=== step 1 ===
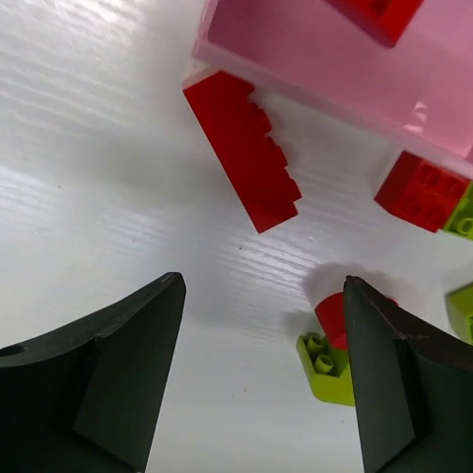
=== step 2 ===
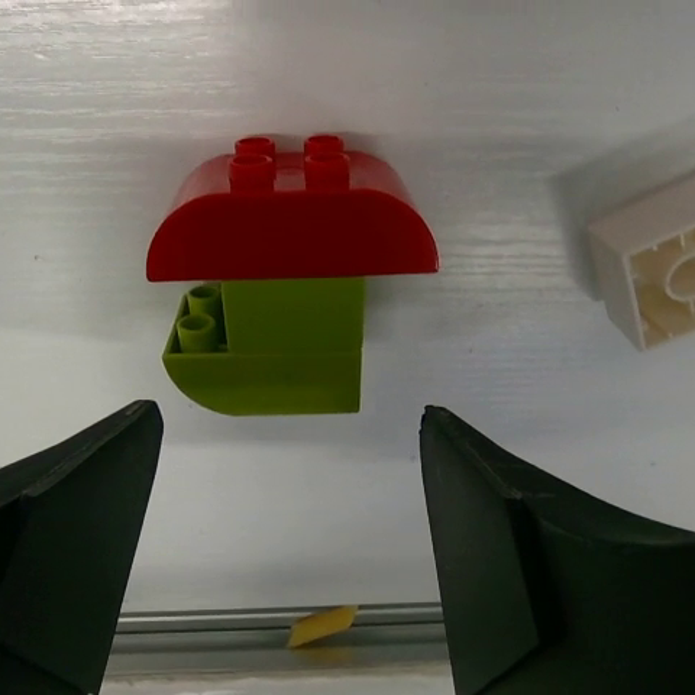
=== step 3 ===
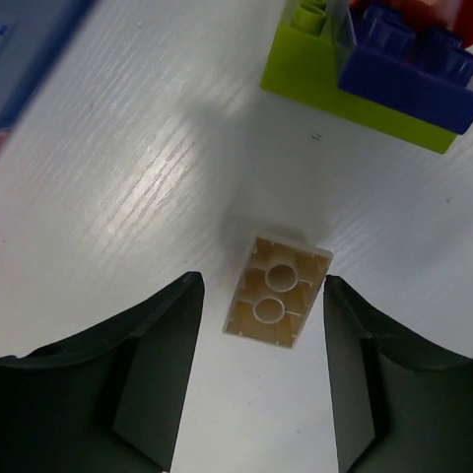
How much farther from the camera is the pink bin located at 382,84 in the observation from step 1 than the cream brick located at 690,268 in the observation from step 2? 3.7cm
